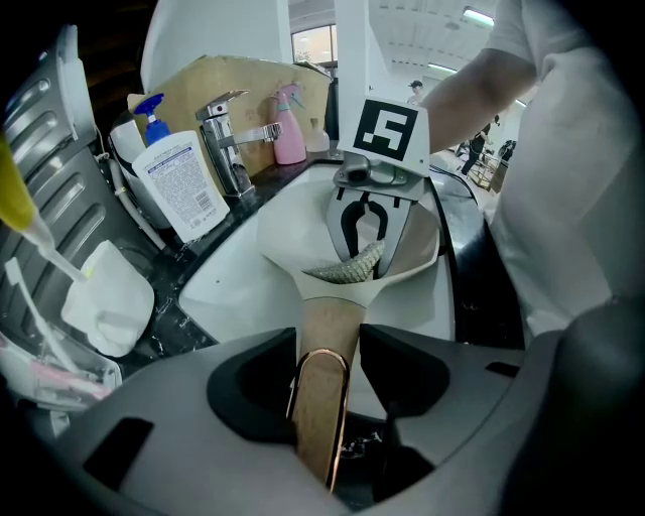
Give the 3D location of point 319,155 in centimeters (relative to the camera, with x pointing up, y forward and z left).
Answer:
(29.8, 40.9, 1.2)

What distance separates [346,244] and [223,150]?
9.98 inches

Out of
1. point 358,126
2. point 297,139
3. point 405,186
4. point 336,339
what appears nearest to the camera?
point 336,339

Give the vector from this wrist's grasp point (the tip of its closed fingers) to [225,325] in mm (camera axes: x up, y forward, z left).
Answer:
(-21, 28, 113)

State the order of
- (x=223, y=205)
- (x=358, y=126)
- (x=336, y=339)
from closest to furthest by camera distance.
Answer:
(x=336, y=339) → (x=358, y=126) → (x=223, y=205)

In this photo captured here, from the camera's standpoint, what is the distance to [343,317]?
0.364 ft

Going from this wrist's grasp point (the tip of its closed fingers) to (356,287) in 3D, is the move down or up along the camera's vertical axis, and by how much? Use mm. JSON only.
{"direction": "up", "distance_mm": 24}

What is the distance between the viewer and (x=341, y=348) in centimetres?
8.9

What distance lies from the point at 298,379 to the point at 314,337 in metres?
0.032

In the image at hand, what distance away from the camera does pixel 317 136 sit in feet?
1.361

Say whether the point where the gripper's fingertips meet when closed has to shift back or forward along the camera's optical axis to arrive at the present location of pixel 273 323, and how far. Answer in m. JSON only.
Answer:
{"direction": "forward", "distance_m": 0.031}

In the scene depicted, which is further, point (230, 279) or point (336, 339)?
point (230, 279)

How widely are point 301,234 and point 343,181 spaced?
5.05 inches

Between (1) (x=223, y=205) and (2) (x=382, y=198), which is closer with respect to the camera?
(2) (x=382, y=198)

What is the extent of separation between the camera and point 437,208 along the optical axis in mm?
228

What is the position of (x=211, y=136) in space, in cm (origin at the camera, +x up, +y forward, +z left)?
(19.4, 17.7, 18.3)

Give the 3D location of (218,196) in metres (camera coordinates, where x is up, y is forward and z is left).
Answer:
(0.091, 0.198, 0.162)

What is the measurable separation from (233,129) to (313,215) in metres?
0.257

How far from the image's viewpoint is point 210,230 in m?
0.205

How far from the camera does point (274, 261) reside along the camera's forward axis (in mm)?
173

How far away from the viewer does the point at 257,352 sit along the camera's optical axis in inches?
2.28

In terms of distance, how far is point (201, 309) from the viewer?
14.9cm

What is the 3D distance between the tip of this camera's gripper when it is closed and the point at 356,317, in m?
0.019

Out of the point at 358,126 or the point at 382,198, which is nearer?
the point at 358,126

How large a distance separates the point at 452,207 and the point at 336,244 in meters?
0.227

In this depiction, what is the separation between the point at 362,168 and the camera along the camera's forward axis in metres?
0.135

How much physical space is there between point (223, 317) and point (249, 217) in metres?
0.167
